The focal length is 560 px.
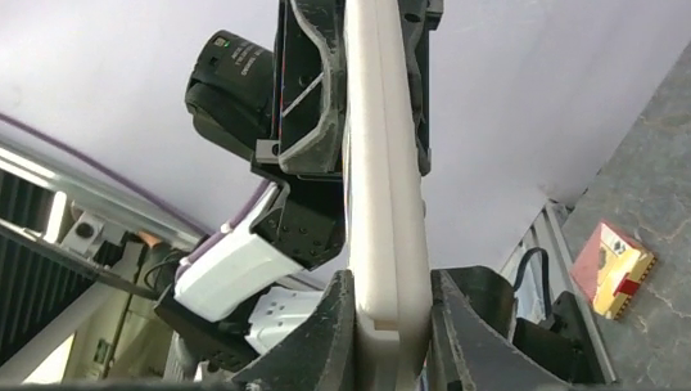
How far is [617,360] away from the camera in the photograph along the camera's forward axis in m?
0.42

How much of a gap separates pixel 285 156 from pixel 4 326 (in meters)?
4.61

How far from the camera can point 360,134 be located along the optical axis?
5.35 inches

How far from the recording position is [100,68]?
2.562 ft

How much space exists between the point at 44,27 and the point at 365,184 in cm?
78.7

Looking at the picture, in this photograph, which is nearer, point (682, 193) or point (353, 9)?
point (353, 9)

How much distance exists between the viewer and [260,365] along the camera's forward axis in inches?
3.36

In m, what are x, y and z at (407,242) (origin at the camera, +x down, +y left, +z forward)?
(0.010, -0.014, 0.118)

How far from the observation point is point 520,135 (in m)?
0.70

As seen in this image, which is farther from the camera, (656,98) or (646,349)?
(656,98)

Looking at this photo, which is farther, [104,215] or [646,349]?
[104,215]

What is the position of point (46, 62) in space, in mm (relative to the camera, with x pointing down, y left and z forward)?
(-177, 396, 793)

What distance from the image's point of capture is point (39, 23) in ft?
2.54

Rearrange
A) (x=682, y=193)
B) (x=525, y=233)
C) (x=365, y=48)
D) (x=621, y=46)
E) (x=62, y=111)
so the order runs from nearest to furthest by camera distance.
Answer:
(x=365, y=48)
(x=682, y=193)
(x=621, y=46)
(x=525, y=233)
(x=62, y=111)

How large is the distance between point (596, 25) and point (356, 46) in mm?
589

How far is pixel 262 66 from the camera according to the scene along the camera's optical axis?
0.33m

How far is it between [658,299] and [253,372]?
0.42 metres

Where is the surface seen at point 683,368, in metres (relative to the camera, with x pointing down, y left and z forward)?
(0.117, -0.229, 0.348)

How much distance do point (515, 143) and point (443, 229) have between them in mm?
157

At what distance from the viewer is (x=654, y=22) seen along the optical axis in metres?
0.62

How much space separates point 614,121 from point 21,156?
0.81 meters

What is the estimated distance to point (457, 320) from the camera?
10.2cm

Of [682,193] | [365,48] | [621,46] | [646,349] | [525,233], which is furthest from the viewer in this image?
[525,233]
